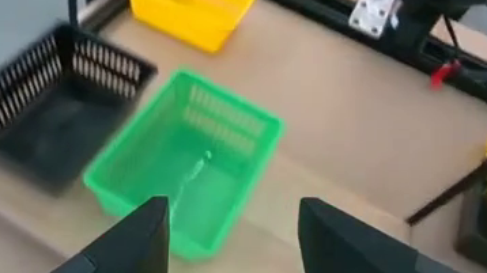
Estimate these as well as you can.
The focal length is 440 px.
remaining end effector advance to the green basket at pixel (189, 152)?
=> 31.0 centimeters in the pointing direction.
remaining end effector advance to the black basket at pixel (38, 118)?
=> 30.6 centimeters in the pointing direction.
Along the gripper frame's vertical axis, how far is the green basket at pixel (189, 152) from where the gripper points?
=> Go 10.7 centimeters down.
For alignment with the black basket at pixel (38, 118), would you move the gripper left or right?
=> Left.
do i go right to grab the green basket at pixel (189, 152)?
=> No.
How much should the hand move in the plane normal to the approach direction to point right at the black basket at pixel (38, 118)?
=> Shift 16.2 centimeters left and 7.0 centimeters down.
